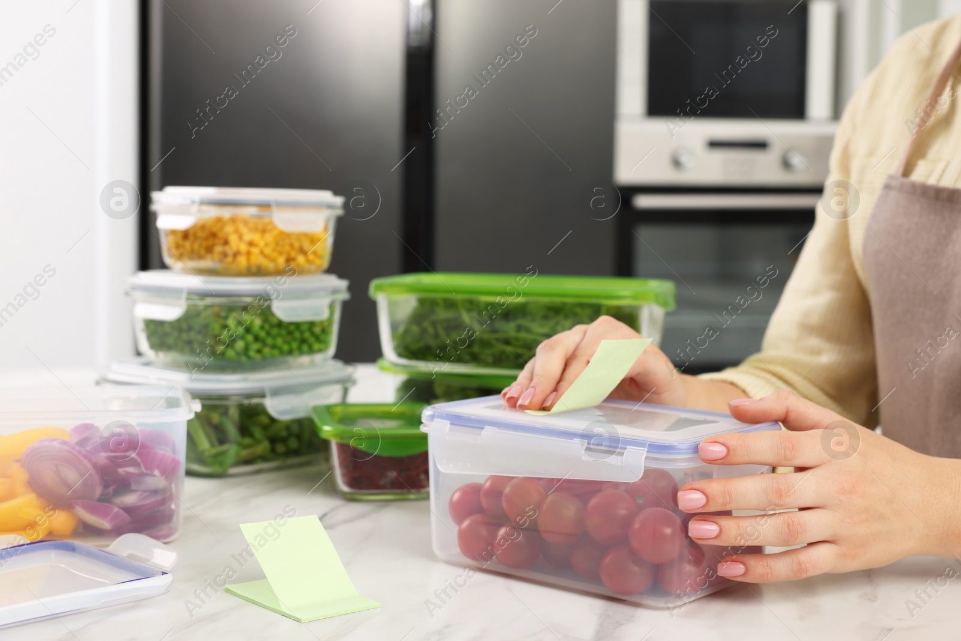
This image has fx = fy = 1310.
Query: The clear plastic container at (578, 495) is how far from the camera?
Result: 74.1 centimetres
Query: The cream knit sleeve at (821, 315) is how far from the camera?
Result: 102.6 centimetres
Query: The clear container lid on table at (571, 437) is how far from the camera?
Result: 74.0 centimetres
